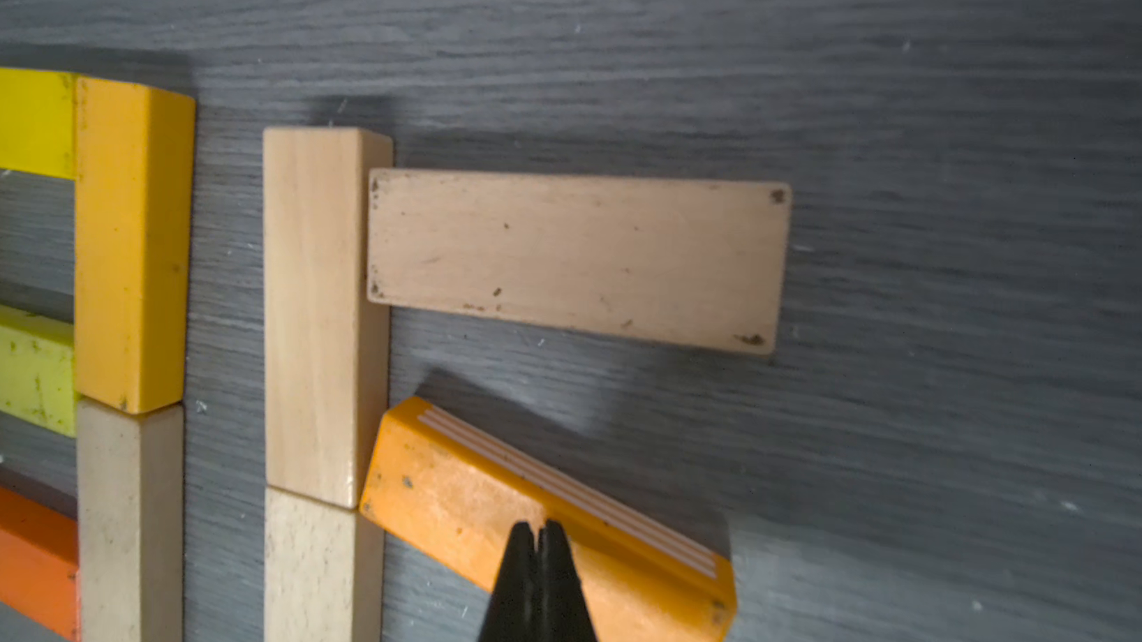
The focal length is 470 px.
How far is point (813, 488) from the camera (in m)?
0.100
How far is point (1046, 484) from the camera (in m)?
0.087
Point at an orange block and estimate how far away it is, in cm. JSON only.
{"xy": [452, 486], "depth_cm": 11.2}
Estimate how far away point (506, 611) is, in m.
0.069
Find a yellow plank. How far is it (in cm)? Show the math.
Position in the image: (136, 123)
Edges: (126, 411), (136, 85)
Size in pixels = √((136 − 126)² + (411 − 85)²) = 326 px
Physical size ≈ 9.0 cm
Distance from the camera = focal length × physical size / size in pixels = 470 × 9.0 / 326 = 13.0 cm
